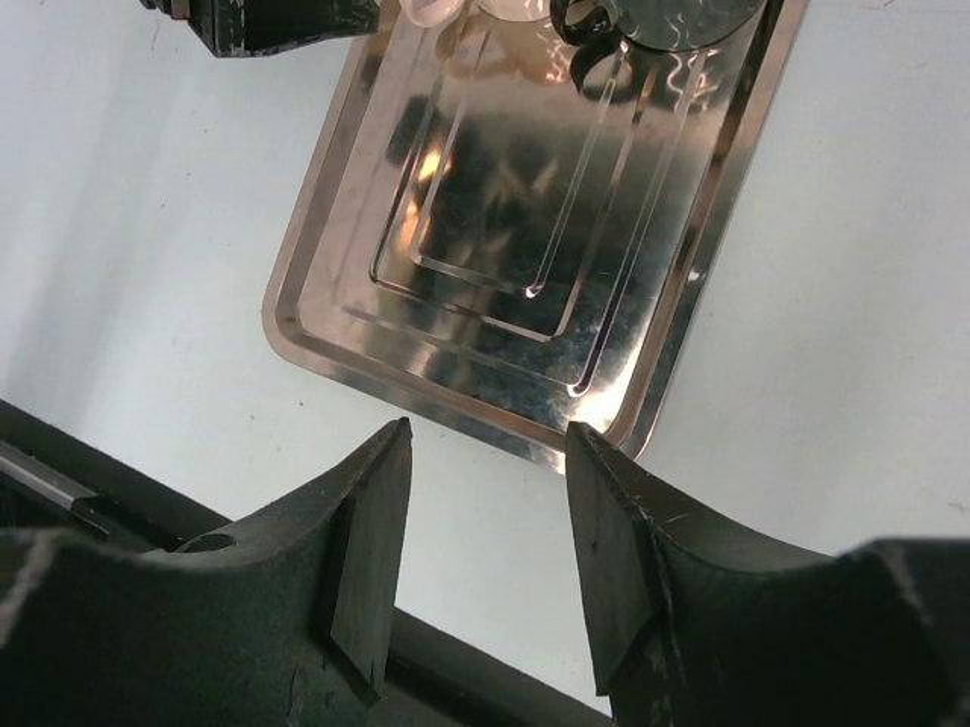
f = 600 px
Prompt: Which side of the handle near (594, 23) do I put my fingers on to slide it closer to the gripper, left or right, in the camera view?
Response: Right

Prompt: If the gripper slid straight sideways into the mug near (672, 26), which side of the mug, as the camera sees it, would take the hit, left or right?
Response: Left

Prompt: Which way should the mug be pushed to move it toward the middle of the photo, right or left?
Response: Left

